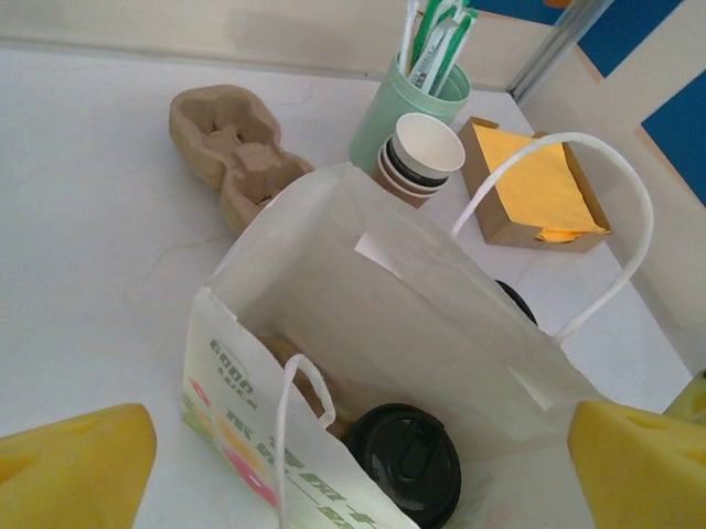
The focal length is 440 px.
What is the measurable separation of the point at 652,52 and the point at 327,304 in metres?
0.751

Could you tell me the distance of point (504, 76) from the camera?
2.959ft

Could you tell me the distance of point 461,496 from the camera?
1.052 ft

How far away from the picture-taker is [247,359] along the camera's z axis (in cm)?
17.4

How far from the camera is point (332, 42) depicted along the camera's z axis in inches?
27.46

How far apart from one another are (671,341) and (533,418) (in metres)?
0.634

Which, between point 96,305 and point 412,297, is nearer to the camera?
point 412,297

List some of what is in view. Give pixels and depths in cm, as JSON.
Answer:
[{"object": "paper bag", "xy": [375, 320], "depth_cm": 31.3}]

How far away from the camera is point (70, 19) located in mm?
537

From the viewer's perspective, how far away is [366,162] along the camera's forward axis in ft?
1.960

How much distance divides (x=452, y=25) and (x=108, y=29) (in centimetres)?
44.3

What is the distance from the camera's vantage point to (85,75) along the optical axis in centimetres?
52.7

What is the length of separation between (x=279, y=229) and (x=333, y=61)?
23.52 inches

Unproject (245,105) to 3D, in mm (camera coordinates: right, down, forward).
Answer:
(-125, -183, 499)

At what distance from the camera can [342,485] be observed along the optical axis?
0.181 meters

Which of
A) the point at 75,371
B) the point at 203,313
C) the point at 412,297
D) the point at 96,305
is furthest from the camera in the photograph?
the point at 96,305

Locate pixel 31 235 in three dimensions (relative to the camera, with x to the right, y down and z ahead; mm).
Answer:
(-307, -27, 409)

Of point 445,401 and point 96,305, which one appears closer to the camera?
point 445,401
